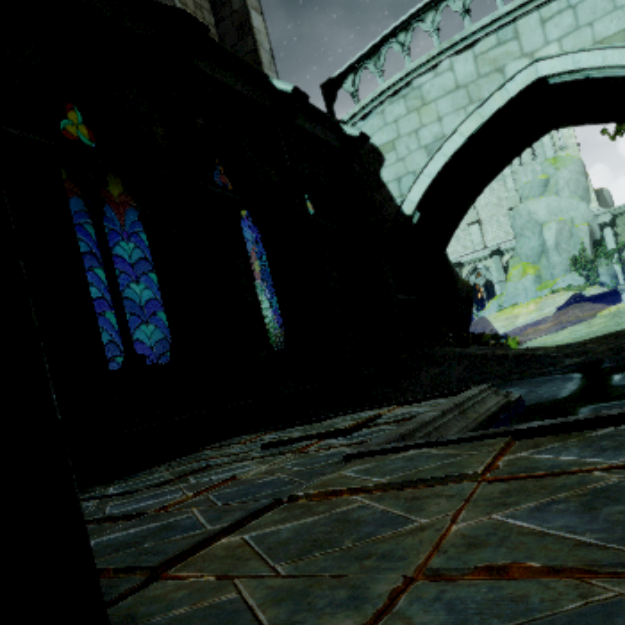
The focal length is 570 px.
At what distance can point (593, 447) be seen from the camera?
2150 mm

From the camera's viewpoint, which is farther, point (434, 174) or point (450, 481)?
point (434, 174)

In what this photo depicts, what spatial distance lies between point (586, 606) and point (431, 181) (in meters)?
13.7

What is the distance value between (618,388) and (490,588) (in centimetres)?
545

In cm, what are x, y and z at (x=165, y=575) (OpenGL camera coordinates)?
(-44, -79, -158)

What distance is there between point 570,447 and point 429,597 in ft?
4.31

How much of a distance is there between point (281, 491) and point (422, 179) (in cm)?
1246

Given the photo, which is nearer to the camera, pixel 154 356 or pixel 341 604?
pixel 341 604

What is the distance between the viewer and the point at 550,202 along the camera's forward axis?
4754 cm

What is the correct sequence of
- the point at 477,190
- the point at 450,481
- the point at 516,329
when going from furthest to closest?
1. the point at 516,329
2. the point at 477,190
3. the point at 450,481

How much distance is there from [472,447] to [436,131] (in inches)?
494

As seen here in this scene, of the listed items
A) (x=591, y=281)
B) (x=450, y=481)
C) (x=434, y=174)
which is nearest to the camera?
(x=450, y=481)

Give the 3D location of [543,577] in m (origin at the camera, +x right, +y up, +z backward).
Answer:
(0.46, -0.53, -1.14)

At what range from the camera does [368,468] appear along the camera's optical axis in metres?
2.57

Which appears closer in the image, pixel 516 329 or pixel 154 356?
pixel 154 356

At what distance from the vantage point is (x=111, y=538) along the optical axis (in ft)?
7.22

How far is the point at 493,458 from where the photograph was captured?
224cm

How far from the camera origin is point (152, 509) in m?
2.72

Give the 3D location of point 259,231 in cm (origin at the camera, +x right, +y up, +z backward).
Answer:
(-104, 143, -1092)

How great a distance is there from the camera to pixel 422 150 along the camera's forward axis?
1422 cm

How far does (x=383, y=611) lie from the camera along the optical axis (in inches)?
42.8

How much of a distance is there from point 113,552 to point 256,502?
2.09ft

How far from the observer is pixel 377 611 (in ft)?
3.54
